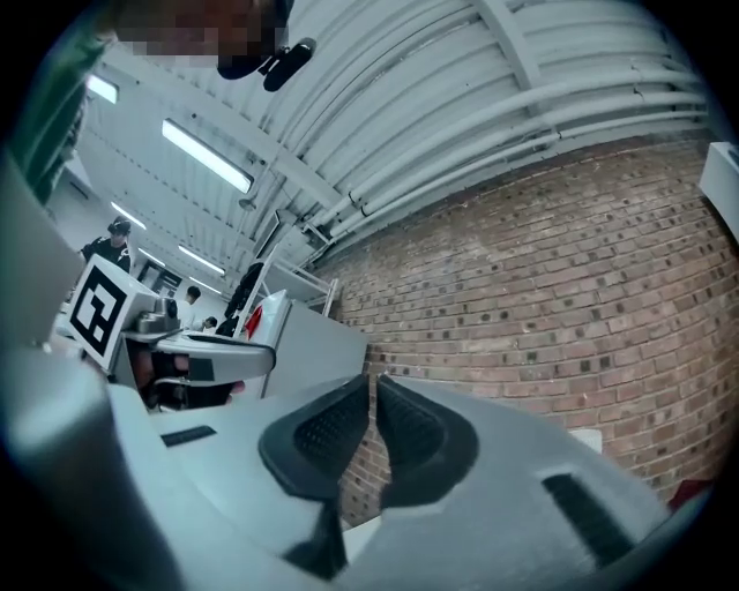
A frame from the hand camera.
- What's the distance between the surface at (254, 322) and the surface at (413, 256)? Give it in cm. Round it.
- 99 cm
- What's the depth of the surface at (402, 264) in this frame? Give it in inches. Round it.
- 46 in
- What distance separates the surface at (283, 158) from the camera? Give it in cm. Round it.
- 126 cm
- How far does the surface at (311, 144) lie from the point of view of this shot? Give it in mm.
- 1262 mm
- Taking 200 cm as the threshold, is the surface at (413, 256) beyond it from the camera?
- no
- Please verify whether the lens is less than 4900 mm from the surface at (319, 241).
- yes
